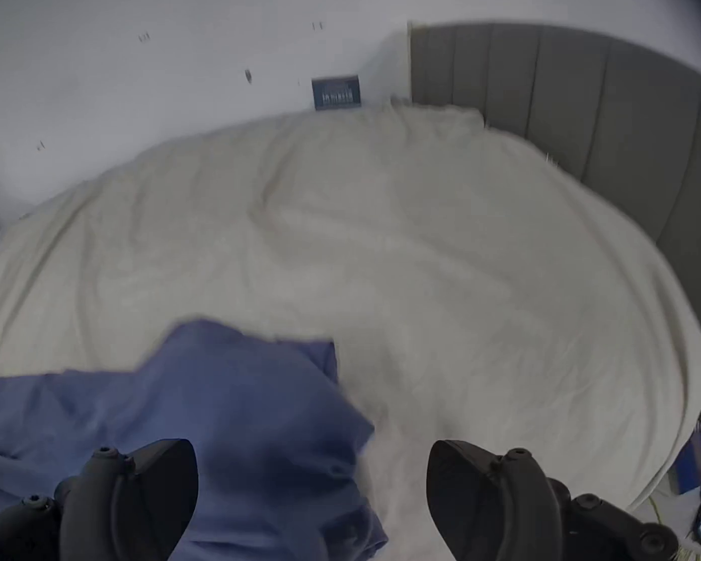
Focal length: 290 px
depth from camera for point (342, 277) 28.3 centimetres
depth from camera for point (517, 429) 17.0 centimetres
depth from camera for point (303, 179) 43.7 centimetres
